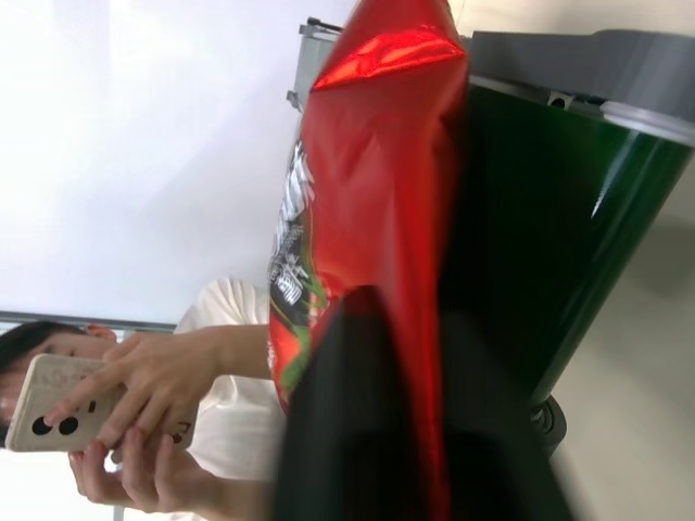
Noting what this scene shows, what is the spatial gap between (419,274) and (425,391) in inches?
0.76

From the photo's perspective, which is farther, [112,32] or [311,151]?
[112,32]

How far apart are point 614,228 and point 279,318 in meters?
0.108

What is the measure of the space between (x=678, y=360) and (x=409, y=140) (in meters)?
0.113

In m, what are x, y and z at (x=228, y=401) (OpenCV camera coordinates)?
(-0.210, 0.243, 0.752)

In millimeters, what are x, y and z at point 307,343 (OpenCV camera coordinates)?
(-13, 26, 137)

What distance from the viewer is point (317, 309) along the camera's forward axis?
0.428 feet

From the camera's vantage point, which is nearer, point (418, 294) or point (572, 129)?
point (418, 294)

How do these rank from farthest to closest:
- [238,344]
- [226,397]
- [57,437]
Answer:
1. [226,397]
2. [238,344]
3. [57,437]

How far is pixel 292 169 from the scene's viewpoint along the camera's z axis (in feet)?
0.484

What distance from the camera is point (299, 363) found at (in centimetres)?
14.2

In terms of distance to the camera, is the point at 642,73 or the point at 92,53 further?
the point at 92,53

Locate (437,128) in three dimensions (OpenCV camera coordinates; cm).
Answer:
(1.8, -2.8, 8.8)

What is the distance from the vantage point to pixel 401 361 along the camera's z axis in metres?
0.066

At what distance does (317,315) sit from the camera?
5.13 inches

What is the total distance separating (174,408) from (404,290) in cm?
34.1

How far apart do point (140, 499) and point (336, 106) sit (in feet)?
1.088

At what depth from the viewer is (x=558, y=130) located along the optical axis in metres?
0.099

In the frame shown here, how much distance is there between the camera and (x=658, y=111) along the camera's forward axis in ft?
0.265

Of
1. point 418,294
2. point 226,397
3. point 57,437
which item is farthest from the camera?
point 226,397

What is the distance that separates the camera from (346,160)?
106 mm

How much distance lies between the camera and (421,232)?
0.246 ft

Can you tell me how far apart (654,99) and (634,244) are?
3.4cm
